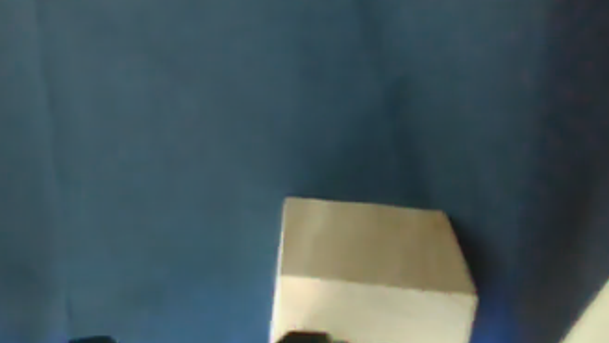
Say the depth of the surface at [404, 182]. 12.4 inches
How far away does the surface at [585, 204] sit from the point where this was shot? 12.5 inches
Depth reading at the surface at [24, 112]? 12.0 inches
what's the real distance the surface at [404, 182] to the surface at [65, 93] 5.1 inches
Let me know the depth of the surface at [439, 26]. 11.5 inches
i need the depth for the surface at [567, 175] 12.3 inches
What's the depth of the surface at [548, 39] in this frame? 11.6 inches
